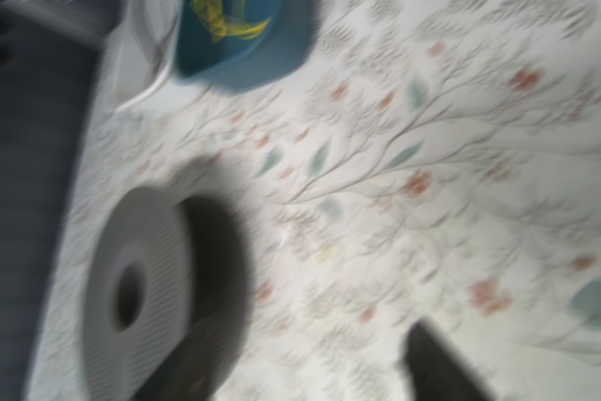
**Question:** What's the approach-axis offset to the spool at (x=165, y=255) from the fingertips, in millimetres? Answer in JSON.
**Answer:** {"result_mm": 140}

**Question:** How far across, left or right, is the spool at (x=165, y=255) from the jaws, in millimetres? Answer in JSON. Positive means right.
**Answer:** {"right_mm": -123}

